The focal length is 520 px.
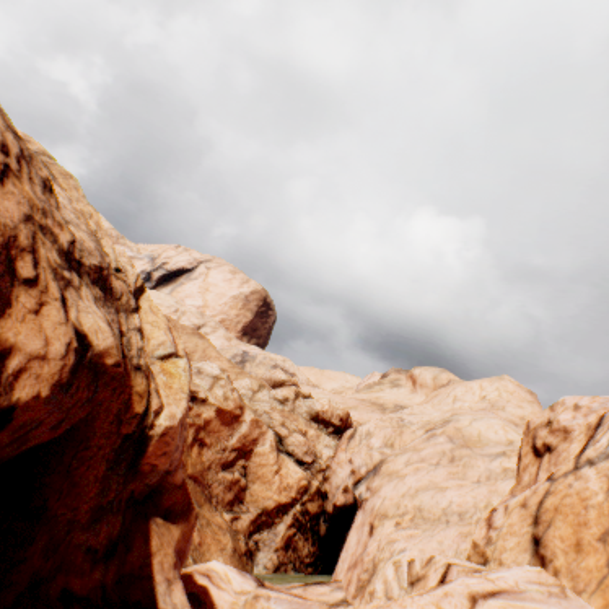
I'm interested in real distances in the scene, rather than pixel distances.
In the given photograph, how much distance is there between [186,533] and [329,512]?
61.0 ft

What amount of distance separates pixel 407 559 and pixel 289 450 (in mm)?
14680

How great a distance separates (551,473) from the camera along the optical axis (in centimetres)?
1985

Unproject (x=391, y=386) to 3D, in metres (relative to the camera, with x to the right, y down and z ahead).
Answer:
(10.05, 9.05, 57.91)

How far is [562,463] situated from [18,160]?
19834 millimetres

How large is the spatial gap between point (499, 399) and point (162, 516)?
26270 mm

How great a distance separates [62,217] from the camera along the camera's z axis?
34.5 ft

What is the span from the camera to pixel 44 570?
9868mm

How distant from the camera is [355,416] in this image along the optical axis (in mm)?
44829

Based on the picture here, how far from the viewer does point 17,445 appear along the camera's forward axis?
7477mm

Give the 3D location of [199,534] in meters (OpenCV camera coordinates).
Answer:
(-4.69, 10.88, 26.90)

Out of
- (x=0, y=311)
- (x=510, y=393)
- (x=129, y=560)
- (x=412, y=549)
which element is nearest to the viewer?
(x=0, y=311)

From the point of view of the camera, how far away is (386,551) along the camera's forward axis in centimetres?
2064

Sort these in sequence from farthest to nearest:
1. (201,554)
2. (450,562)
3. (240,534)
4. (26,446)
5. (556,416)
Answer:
1. (240,534)
2. (201,554)
3. (556,416)
4. (450,562)
5. (26,446)

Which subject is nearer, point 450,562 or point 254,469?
point 450,562

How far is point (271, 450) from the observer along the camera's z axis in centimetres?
3188

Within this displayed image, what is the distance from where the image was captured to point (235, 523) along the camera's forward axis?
99.1 ft

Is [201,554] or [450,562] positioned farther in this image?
[201,554]

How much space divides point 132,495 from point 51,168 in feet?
27.9

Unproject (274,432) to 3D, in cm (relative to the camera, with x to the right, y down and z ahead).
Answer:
(-157, 794, 3420)

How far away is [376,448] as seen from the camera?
3005 cm

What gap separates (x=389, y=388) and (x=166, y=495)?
4520cm

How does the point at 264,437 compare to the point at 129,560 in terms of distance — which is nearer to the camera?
the point at 129,560
